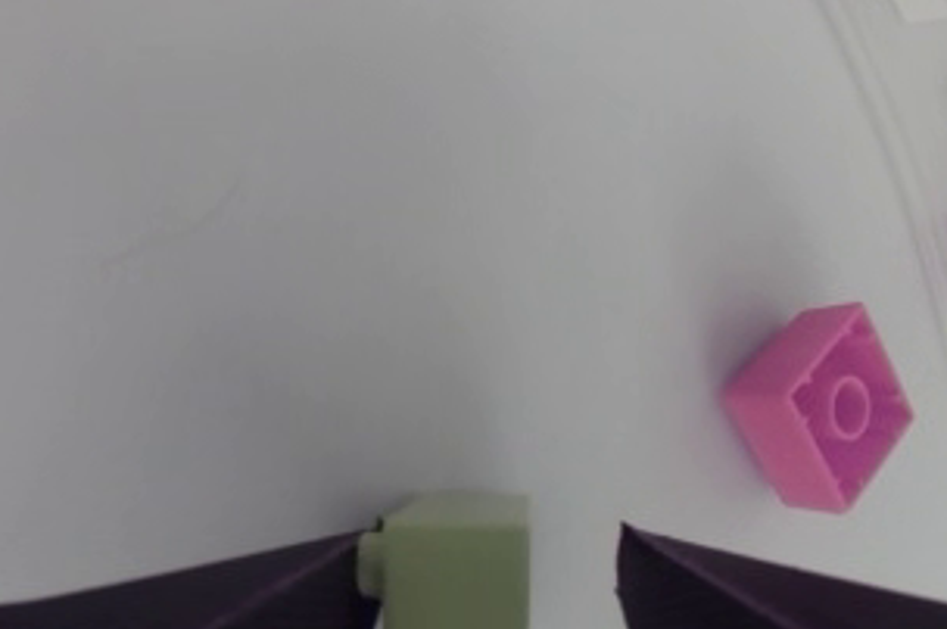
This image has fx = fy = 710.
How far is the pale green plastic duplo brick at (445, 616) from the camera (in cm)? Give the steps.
True size ≈ 1.9 cm
Edge pixels: (384, 616), (528, 616)
Size in the image = 528 - 384 = 144 px
Distance = focal length × true size / size in the image = 710 × 1.9 / 144 = 9.4 cm
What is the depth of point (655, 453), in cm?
13.8
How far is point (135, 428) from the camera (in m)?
0.102
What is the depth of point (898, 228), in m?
0.174
